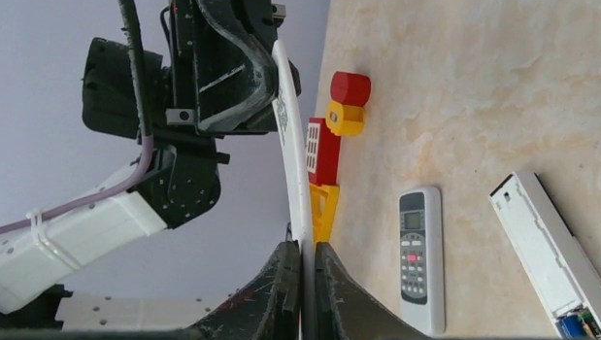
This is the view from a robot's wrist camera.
Along the camera's viewing axis, the surface at <201, 119> is 25.8 cm out.
Comparing how far the surface at <4, 102> and the surface at <209, 155> are from the camera, the farther is the surface at <4, 102>.
In the real scene, the surface at <201, 119> and the surface at <398, 290> are separated by 29.1 cm, point to point.
From the lens, the surface at <24, 199> is about 70.7 cm away.
The z-distance from the camera to the surface at <320, 18> is 76.3 cm.
The camera is separated from the surface at <44, 254> by 38.2 cm.
Looking through the camera, the surface at <398, 290> is about 43.7 cm away.
The estimated distance from the surface at <44, 254> to the surface at <209, 155> is 17.7 cm.
